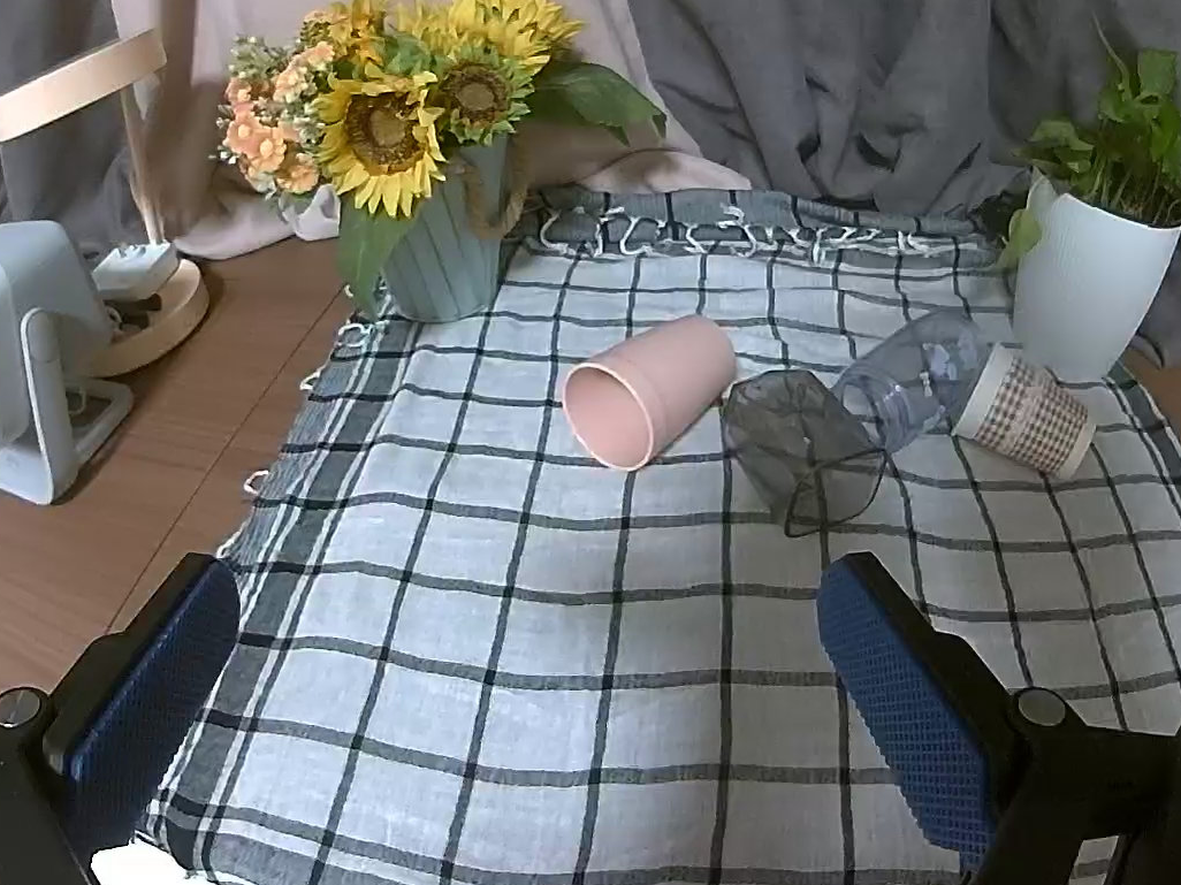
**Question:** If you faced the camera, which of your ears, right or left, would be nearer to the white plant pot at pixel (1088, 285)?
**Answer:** left

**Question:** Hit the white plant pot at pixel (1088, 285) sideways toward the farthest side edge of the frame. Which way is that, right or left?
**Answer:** left

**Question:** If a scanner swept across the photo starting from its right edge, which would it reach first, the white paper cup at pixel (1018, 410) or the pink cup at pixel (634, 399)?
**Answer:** the white paper cup

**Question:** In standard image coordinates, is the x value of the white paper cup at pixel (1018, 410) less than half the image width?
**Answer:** no

